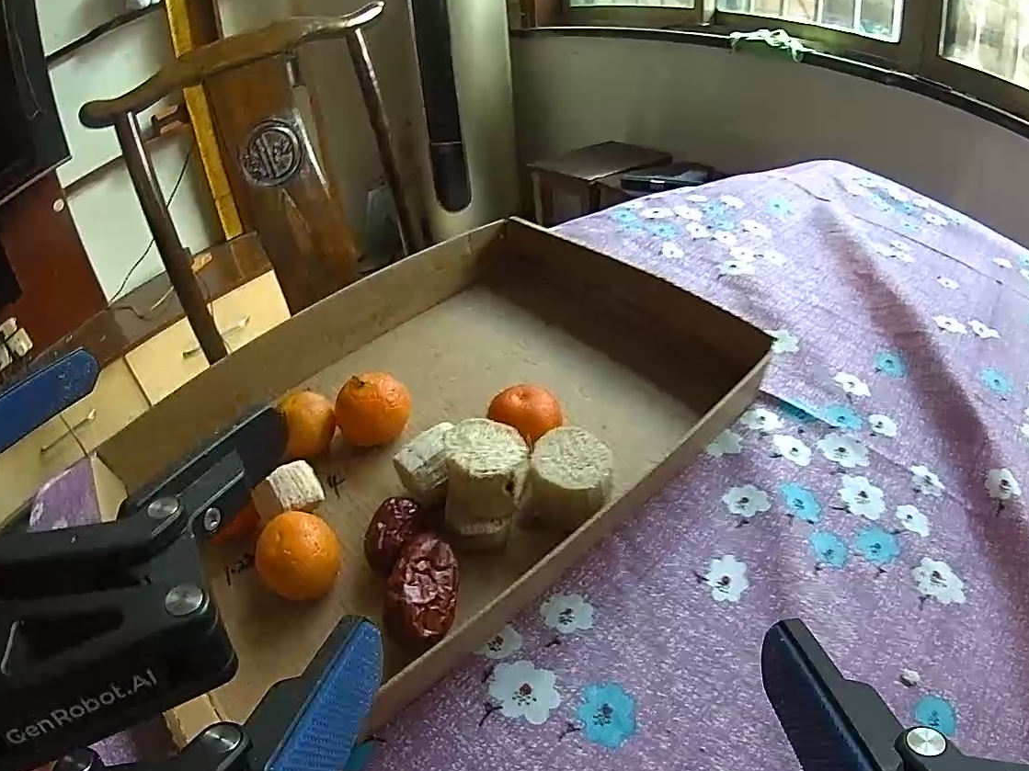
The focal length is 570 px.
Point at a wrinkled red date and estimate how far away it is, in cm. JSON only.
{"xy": [422, 588], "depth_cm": 19.2}
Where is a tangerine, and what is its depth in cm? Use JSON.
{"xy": [371, 405], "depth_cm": 24.7}
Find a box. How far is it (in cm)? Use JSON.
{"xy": [498, 306], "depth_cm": 34.4}
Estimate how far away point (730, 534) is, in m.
0.235
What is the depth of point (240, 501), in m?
0.115
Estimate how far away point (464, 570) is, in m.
0.222
